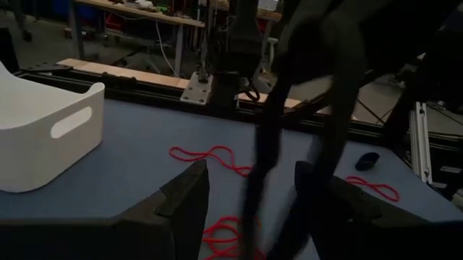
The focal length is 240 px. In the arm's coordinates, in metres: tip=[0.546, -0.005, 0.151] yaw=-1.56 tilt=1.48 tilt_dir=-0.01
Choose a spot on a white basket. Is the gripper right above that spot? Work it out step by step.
White basket: at (51, 115)
Spot straight below the gripper: (255, 172)
Gap right in the picture ≈ -0.178 m
Gap up in the picture ≈ 0.116 m
Picture right, in the arm's axes = (cos(yaw), sin(yaw)) = (cos(-1.56), sin(-1.56)) = (0.011, -1.000)
Picture up, in the arm's axes = (-sin(yaw), cos(yaw)) = (1.000, 0.011)
Move = gap right × picture right + gap up × picture up = -0.178 × (0.011, -1.000) + 0.116 × (1.000, 0.011) = (0.114, 0.179) m
New position = tip + move = (0.546, -0.005) + (0.114, 0.179) = (0.660, 0.174) m
Distance to move = √(0.114² + 0.179²) = 0.212 m
Lined up (within 0.02 m)? 0.212 ≥ 0.02, so no
